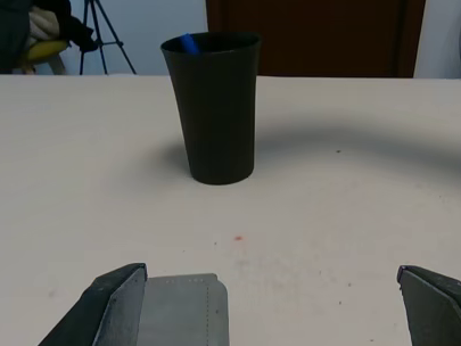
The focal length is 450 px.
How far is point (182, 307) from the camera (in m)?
0.236
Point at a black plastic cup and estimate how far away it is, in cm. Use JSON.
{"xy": [213, 81], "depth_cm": 33.6}
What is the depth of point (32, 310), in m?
0.281
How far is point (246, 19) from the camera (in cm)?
201.7
